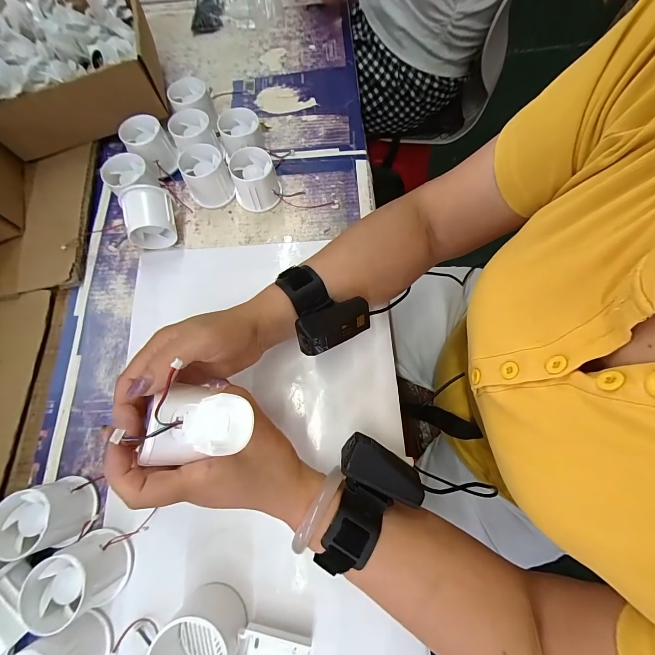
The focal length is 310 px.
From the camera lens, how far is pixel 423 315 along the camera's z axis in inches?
18.81

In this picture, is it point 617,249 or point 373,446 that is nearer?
point 617,249

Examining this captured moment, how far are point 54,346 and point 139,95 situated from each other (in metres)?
0.320

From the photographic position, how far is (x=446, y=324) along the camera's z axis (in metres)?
0.477

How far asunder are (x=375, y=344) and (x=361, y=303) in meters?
0.065

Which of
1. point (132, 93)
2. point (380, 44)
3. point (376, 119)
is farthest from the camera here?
point (376, 119)

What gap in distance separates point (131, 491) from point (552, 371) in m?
0.278

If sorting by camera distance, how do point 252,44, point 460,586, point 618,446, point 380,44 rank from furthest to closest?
1. point 380,44
2. point 252,44
3. point 460,586
4. point 618,446

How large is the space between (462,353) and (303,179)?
1.024ft

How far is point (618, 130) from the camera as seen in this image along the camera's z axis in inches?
6.45

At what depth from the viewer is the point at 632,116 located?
157mm

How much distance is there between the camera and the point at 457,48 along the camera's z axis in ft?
1.919

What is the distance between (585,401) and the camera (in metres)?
0.180

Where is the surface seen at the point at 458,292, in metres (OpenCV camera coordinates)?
(0.195, -0.052, 0.456)

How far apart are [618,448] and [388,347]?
196 millimetres

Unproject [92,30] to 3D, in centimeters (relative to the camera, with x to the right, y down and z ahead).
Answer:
(-30.3, -38.4, 39.7)

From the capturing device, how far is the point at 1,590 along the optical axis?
0.783 feet

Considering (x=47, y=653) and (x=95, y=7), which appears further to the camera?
(x=95, y=7)

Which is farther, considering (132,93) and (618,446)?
(132,93)

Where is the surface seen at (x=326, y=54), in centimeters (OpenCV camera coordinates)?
(-0.1, -43.7, 49.2)

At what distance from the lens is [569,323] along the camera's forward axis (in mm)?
196

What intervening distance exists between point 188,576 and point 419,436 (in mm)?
409

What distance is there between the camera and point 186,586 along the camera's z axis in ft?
0.885
